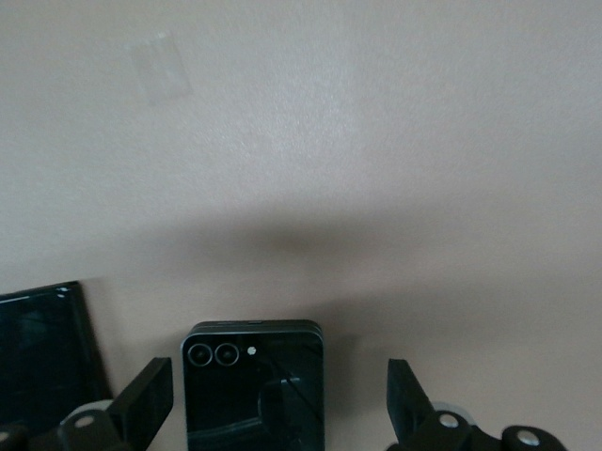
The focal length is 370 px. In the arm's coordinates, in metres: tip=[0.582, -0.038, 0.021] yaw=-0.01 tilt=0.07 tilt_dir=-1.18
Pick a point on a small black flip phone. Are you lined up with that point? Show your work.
Small black flip phone: pixel (252, 384)
Where the gripper would land: (281, 356)
Gap right in the image ≈ -0.014 m
Gap up in the image ≈ -0.013 m
Image right, in the arm's axes = (cos(yaw), sin(yaw)) = (cos(-0.01), sin(-0.01)) = (1.000, -0.010)
Image up, in the arm's axes = (-sin(yaw), cos(yaw)) = (0.010, 1.000)
Move = gap right × image right + gap up × image up = -0.014 × (1.000, -0.010) + (-0.013) × (0.010, 1.000) = (-0.014, -0.013) m
New position = tip + move = (0.582, -0.038) + (-0.014, -0.013) = (0.568, -0.051) m
Distance to move = √((-0.014)² + (-0.013)²) = 0.019 m
Lined up (within 0.02 m)? 0.019 < 0.02, so yes
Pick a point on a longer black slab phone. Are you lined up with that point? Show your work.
Longer black slab phone: pixel (43, 351)
Where the gripper would land: (281, 356)
Gap right in the image ≈ -0.120 m
Gap up in the image ≈ 0.001 m
Image right, in the arm's axes = (cos(yaw), sin(yaw)) = (cos(-0.01), sin(-0.01)) = (1.000, -0.010)
Image up, in the arm's axes = (-sin(yaw), cos(yaw)) = (0.010, 1.000)
Move = gap right × image right + gap up × image up = -0.120 × (1.000, -0.010) + 0.001 × (0.010, 1.000) = (-0.120, 0.002) m
New position = tip + move = (0.582, -0.038) + (-0.120, 0.002) = (0.462, -0.036) m
Distance to move = √((-0.120)² + 0.002²) = 0.120 m
Lined up (within 0.02 m)? 0.120 ≥ 0.02, so no
